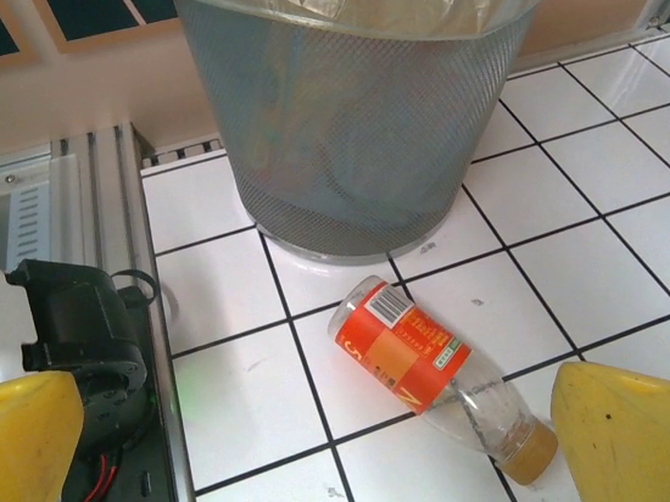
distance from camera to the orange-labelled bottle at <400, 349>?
31.5 cm
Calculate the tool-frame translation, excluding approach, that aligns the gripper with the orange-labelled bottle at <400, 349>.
Right 6.2 cm, down 14.7 cm
